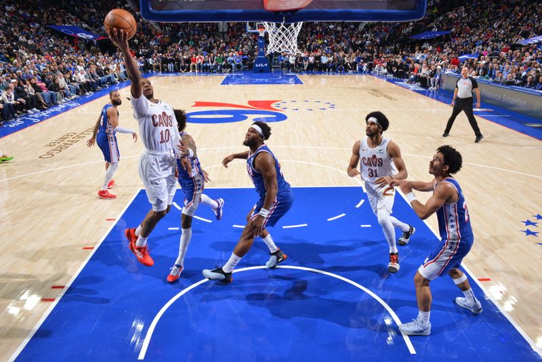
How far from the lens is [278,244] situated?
528 cm

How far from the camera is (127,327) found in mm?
3771

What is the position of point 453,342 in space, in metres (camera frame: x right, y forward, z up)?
(1.51, 3.56, -1.33)

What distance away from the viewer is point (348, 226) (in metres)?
5.75

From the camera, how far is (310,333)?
370cm

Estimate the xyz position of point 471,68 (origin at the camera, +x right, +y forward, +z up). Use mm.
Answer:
(8776, 18875, 4945)

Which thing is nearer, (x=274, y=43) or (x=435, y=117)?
(x=435, y=117)

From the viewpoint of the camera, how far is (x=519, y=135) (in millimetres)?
10641

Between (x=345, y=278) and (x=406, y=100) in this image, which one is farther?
(x=406, y=100)

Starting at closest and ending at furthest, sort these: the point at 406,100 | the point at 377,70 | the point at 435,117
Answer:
the point at 435,117 → the point at 406,100 → the point at 377,70

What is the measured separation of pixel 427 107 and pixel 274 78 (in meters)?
10.6

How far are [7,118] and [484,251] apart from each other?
41.6ft

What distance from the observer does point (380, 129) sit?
4.62 metres

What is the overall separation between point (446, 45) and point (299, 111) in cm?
1840

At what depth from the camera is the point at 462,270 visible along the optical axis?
467 centimetres

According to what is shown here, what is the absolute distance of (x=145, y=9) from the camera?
4.51 metres

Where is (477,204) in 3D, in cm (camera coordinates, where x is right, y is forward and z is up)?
(312, 648, -35)

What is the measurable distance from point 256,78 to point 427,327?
69.5ft

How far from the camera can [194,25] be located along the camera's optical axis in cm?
3419

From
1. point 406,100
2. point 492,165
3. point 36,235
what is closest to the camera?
point 36,235

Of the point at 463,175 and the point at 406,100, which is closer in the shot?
the point at 463,175

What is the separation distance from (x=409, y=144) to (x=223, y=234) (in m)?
6.00

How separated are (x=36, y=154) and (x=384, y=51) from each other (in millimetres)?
26921
